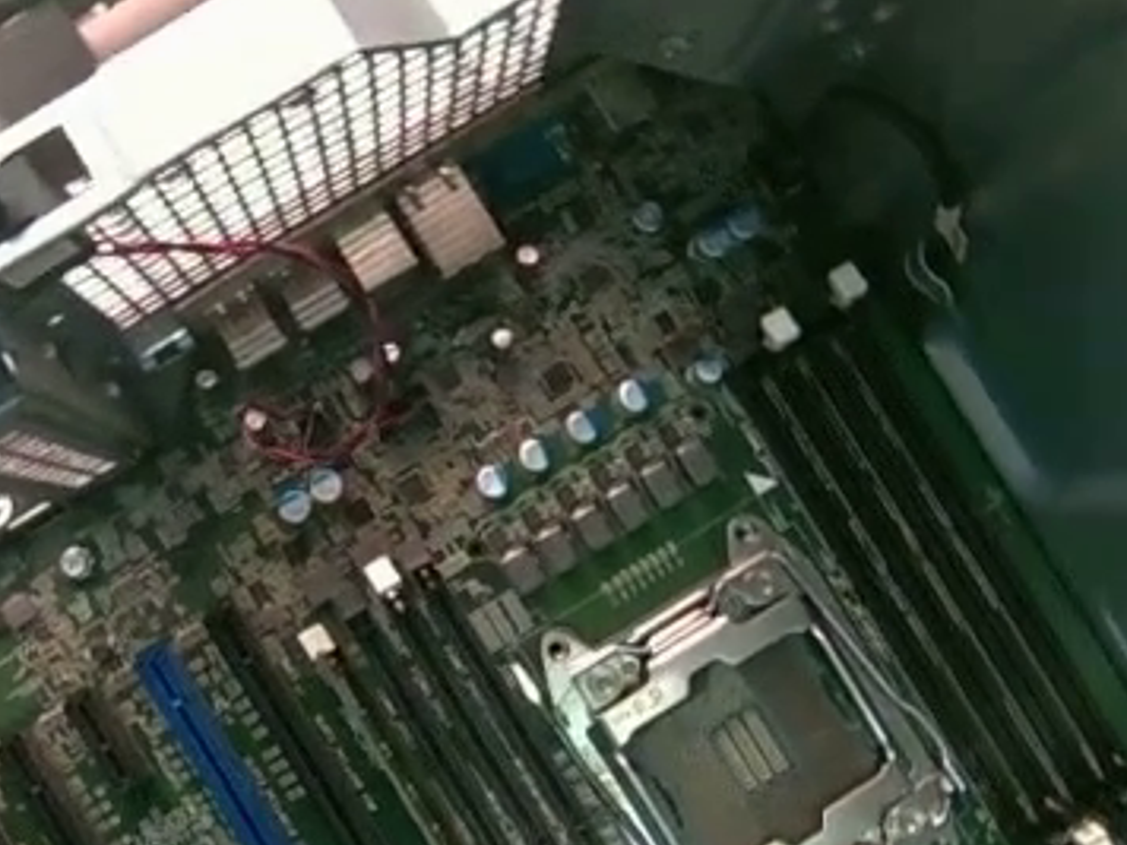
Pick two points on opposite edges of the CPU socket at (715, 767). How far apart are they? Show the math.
True size ≈ 7.7 cm
Edge pixels: (624, 825), (878, 665)
Size in pixels = sqrt((878 - 624)^2 + (825 - 665)^2) = 300 px
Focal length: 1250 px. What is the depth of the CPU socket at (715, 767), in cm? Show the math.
Distance = focal length * true size / size in pixels = 1250 * 7.7 / 300 = 32.1 cm
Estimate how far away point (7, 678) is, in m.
0.321
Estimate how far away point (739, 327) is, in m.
0.308
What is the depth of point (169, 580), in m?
0.321
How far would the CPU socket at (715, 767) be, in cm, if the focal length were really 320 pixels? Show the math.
Distance = focal length * true size / size in pixels = 320 * 7.7 / 300 = 8.2 cm
